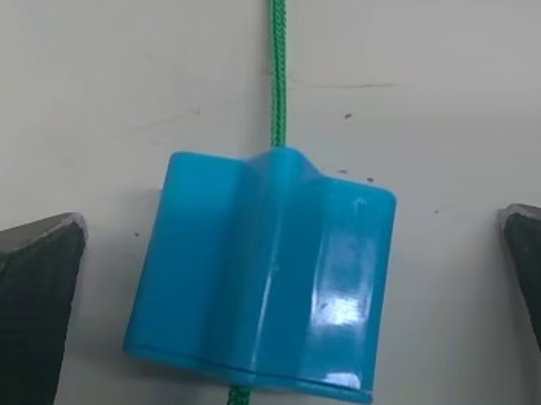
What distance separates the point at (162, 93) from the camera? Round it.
11 cm.
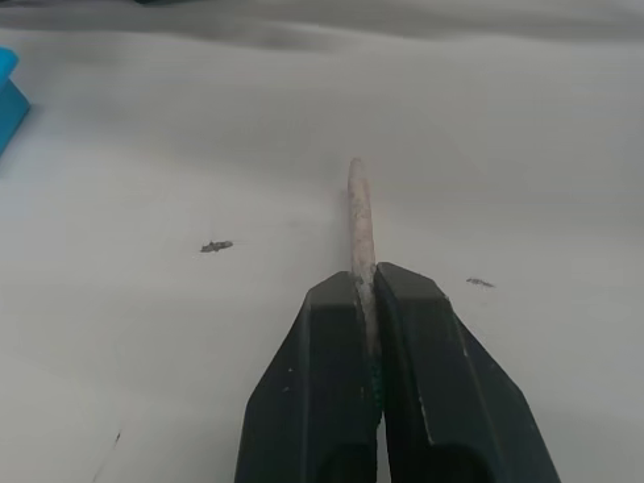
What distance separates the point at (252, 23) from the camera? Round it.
17 cm.
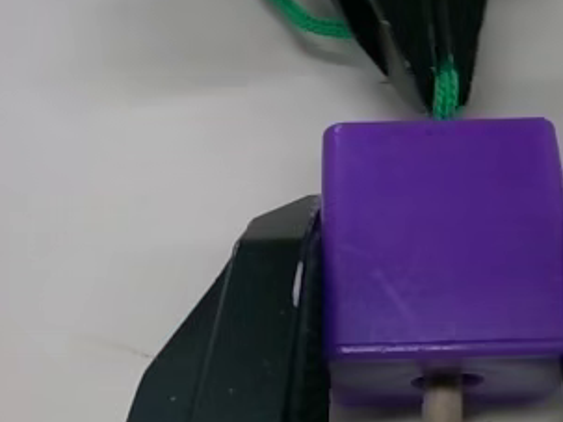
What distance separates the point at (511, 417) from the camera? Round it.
9 cm.
